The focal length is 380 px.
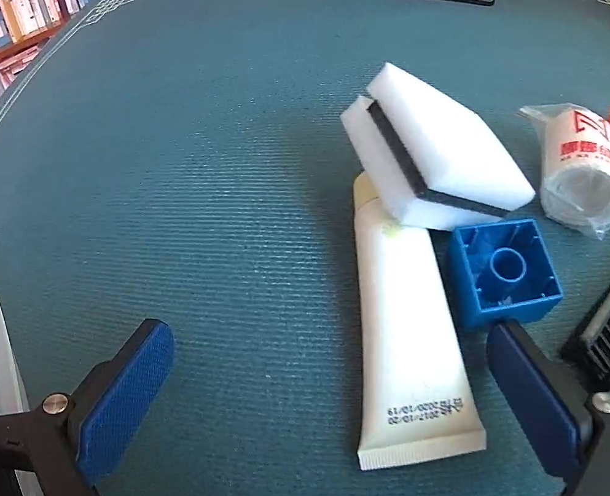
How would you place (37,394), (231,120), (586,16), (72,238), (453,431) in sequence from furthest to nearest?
(586,16) > (231,120) > (72,238) > (37,394) > (453,431)

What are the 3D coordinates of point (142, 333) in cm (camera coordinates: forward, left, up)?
(10.1, 4.7, -2.6)

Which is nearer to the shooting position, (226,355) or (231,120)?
(226,355)

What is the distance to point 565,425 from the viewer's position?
6.1 centimetres

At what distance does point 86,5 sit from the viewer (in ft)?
1.20

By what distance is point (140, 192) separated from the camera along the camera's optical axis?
16.8cm

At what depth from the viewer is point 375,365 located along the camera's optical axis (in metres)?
0.10

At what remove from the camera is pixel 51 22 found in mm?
872

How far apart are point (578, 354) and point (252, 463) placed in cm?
11.3

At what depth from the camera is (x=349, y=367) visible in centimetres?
11.8

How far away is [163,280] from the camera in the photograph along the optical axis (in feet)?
0.46

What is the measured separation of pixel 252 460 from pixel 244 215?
0.10 metres

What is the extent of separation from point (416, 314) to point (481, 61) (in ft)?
0.62

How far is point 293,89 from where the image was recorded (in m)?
0.20

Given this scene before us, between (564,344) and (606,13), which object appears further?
(606,13)

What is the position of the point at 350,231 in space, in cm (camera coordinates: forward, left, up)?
(14.5, -1.8, 0.6)

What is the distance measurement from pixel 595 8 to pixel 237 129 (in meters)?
0.43

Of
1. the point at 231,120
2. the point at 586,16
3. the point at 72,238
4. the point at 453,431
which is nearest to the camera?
the point at 453,431

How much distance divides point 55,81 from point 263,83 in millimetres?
210

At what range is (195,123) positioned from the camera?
19.2 centimetres

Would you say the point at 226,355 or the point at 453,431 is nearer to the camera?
the point at 453,431

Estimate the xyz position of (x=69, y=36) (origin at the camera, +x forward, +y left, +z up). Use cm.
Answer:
(31.5, 27.3, 22.8)

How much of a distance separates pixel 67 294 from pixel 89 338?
1.06 inches
